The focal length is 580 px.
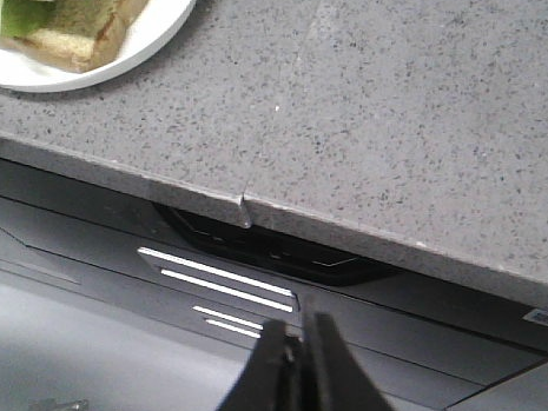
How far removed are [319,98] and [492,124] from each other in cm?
9.5

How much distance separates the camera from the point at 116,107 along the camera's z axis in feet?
1.110

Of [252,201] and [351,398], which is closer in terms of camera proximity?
[351,398]

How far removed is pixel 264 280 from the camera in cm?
53.6

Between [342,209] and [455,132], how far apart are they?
0.250 ft

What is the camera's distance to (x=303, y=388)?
9.5 centimetres

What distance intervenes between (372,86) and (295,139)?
0.181 ft

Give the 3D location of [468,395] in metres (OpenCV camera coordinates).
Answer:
(0.244, 0.237, 0.726)

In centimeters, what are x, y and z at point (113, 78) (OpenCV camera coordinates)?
(-9.5, -7.5, 34.7)

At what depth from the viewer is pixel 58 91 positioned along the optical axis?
33.7cm

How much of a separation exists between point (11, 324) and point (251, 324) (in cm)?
64.6

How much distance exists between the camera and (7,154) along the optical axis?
36.1 cm

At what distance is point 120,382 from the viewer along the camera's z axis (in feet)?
3.697

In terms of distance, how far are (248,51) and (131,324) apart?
3.043ft

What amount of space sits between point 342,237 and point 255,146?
69 millimetres

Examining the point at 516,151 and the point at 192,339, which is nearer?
the point at 516,151

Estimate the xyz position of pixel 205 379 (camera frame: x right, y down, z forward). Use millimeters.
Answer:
(-130, 332, 1114)

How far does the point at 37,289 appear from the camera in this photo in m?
1.217

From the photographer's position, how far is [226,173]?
1.032 feet

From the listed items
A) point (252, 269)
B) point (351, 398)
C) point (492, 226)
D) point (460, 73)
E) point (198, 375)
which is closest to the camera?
point (351, 398)

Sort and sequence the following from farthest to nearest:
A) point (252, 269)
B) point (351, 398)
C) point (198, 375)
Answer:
point (198, 375), point (252, 269), point (351, 398)

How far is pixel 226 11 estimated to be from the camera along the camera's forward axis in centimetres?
36.0

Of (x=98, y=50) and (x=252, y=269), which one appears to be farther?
(x=252, y=269)
